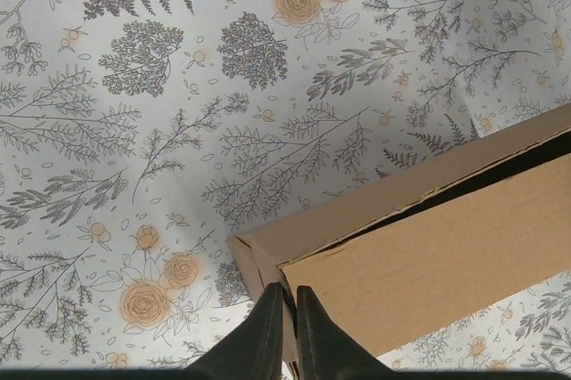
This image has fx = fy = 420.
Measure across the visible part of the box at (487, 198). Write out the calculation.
Physical size ~ 8.1 cm
Opposite edges: (466, 144), (523, 289)
Size in the image = sqrt((523 - 466)**2 + (289 - 144)**2) = 156 px
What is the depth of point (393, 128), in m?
0.39
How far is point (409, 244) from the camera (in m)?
0.19
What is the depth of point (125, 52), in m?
0.33
